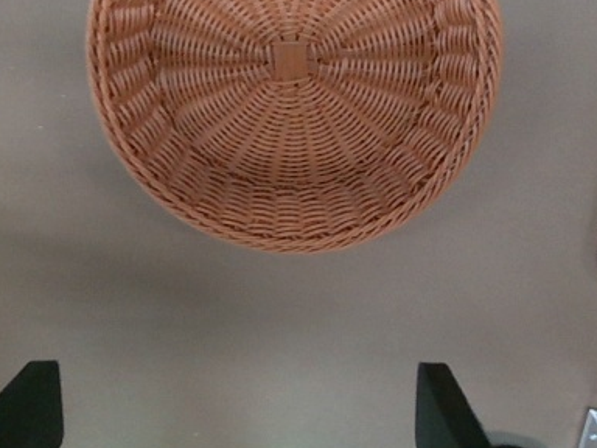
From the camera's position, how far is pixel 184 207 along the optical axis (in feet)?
1.548

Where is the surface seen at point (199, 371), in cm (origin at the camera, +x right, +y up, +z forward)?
(-9.9, -14.5, 61.1)

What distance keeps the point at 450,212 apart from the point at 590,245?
0.428 feet

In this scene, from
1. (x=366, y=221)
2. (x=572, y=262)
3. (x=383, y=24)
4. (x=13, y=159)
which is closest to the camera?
(x=383, y=24)

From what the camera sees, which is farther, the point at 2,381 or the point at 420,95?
the point at 2,381

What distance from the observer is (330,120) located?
480 mm

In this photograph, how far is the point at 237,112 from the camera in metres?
0.479

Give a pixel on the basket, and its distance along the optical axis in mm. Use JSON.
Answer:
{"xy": [293, 45], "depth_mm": 452}

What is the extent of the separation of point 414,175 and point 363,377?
9.35 inches

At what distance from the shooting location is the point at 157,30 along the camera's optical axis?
44.9cm

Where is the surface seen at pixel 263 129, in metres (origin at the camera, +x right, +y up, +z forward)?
(-0.029, 0.077, 0.485)

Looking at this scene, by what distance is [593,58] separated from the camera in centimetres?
46.5

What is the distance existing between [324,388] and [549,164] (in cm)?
30.4

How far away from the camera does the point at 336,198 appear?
0.500 m

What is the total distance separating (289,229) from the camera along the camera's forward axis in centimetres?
49.1

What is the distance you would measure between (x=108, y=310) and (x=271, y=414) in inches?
7.81

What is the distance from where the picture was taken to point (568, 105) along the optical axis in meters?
0.482

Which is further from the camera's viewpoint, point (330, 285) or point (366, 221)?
point (330, 285)
